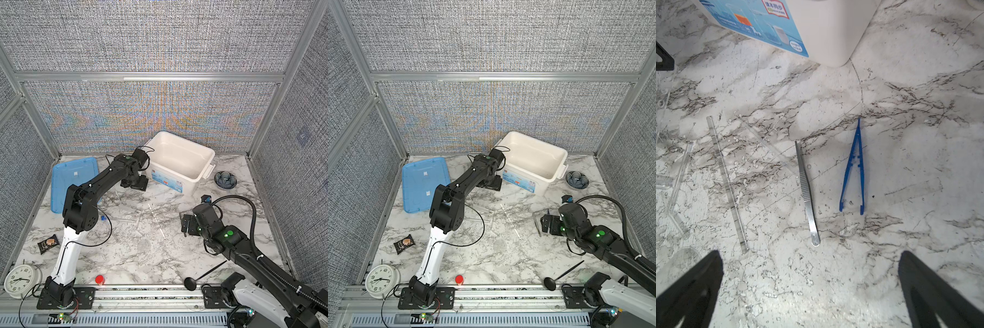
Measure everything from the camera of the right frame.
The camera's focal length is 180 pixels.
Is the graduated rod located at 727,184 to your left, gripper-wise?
Yes.
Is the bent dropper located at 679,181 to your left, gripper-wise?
Yes.
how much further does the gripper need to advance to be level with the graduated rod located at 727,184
15.4 cm.
